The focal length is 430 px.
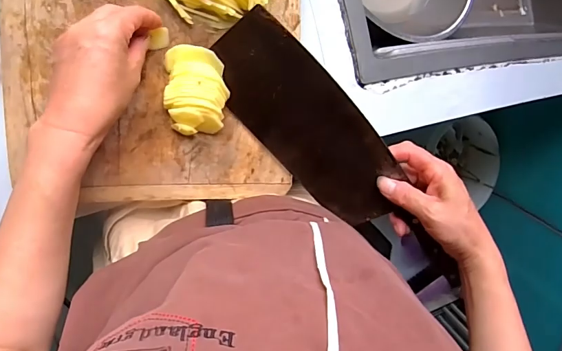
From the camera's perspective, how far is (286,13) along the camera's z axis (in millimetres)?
388

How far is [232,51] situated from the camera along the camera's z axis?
35.1 centimetres

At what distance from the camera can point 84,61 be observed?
0.862 ft

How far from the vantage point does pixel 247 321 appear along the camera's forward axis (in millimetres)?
190

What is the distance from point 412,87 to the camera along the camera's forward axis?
0.489 m

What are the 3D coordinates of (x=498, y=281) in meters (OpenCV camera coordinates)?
(0.205, 0.084, 0.343)

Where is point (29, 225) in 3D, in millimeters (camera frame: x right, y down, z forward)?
(-174, 33, 257)

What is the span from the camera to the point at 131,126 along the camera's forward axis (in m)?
0.369

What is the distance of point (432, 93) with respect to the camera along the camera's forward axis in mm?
502

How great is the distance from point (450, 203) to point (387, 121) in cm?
16.2

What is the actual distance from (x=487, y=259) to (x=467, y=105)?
0.251 metres

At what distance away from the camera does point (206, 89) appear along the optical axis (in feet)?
1.173

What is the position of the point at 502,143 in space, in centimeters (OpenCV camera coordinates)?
(71.9, -11.9, 121.7)

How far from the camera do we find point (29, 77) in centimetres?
32.4
